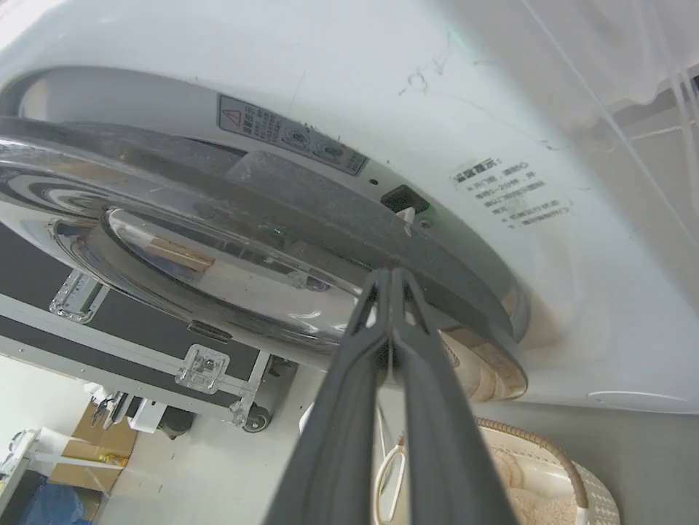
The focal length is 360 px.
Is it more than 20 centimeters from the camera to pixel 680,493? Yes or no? Yes.
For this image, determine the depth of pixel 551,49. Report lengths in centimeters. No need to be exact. 10
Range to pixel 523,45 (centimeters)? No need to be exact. 10
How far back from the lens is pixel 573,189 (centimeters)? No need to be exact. 13
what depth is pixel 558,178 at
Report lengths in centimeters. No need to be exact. 13
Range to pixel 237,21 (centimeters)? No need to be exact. 12
